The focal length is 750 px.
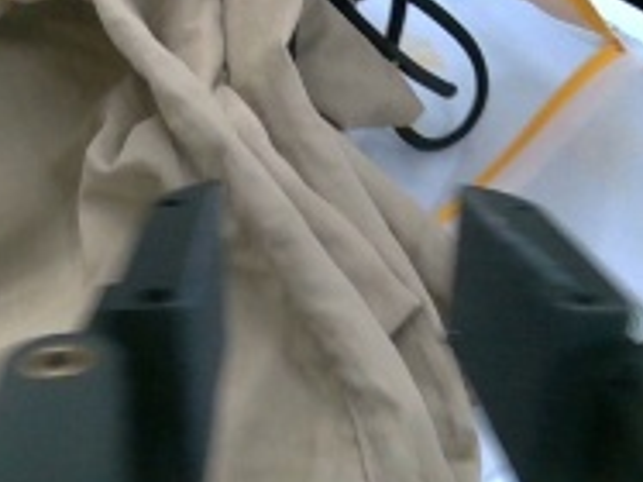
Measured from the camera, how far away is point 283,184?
0.543ft

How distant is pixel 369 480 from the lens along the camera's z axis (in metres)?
0.14

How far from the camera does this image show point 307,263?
0.15 metres

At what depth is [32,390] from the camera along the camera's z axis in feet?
0.23

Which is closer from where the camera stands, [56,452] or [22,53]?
[56,452]

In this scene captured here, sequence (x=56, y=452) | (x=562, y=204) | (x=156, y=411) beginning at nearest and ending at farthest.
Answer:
(x=56, y=452), (x=156, y=411), (x=562, y=204)

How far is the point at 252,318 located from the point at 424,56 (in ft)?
0.65

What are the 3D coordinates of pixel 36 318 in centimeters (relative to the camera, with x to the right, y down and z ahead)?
(-7.1, 1.9, 18.2)

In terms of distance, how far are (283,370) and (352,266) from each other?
0.03m

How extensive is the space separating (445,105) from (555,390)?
0.24m

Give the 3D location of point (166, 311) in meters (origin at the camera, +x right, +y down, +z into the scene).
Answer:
(-0.017, 0.008, 0.080)

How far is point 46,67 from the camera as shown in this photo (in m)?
0.21

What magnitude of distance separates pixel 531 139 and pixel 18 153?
0.19 metres

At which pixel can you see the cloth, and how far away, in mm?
[249, 280], 160 mm

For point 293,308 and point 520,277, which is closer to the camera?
point 520,277

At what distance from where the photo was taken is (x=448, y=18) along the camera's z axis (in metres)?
0.32

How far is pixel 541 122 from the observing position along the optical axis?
301 mm

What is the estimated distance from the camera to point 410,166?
0.29m
